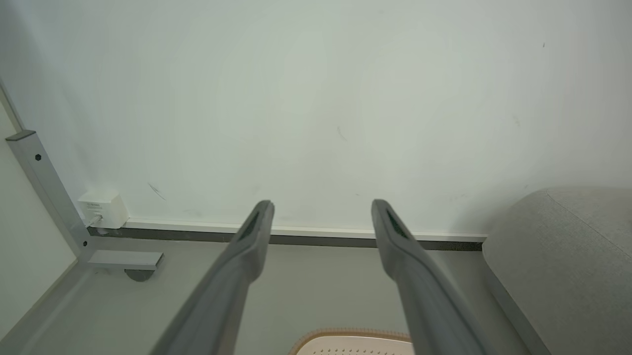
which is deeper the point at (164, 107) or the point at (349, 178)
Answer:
point at (349, 178)
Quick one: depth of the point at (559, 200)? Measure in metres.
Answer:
0.48
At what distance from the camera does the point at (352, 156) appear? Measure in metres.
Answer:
0.61
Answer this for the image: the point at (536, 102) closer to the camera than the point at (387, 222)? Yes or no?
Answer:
No
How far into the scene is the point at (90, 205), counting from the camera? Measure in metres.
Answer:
0.60
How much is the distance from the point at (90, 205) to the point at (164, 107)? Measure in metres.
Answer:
0.34
